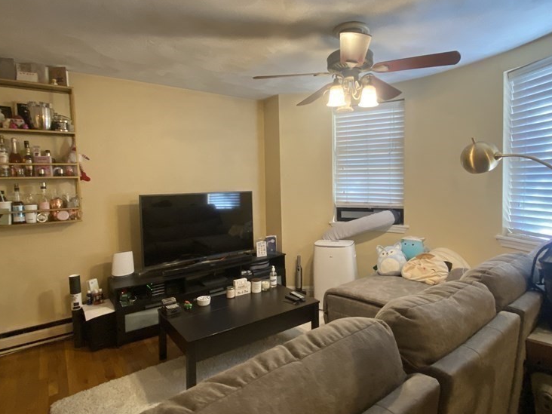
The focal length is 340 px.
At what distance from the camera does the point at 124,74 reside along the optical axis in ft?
10.3

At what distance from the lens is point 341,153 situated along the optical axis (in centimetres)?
394

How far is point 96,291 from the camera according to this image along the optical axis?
9.97ft

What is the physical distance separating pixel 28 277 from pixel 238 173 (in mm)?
2206

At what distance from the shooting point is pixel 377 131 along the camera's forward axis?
3.70 meters

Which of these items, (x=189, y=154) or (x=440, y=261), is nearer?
(x=440, y=261)

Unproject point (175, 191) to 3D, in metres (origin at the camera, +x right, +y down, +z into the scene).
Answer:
(-1.05, -0.17, 3.64)

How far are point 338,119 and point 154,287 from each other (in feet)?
8.67

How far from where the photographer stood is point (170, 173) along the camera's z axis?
3603 millimetres

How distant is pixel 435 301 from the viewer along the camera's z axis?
1.21 meters

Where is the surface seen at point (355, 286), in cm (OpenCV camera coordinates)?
(66, 65, 278)

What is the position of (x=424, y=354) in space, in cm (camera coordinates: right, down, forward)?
(48, 47, 107)

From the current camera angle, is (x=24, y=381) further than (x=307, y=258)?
No

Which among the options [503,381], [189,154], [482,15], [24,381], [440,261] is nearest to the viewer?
[503,381]

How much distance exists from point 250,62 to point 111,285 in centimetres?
224

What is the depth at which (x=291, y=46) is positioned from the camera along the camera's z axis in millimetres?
2509

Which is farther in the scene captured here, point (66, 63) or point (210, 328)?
point (66, 63)

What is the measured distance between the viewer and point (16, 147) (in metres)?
2.81

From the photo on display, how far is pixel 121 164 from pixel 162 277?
3.79ft

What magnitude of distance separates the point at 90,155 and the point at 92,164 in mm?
82

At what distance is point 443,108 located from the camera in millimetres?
3151

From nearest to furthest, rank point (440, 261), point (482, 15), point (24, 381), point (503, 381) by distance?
point (503, 381)
point (482, 15)
point (24, 381)
point (440, 261)

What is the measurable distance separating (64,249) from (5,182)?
695mm
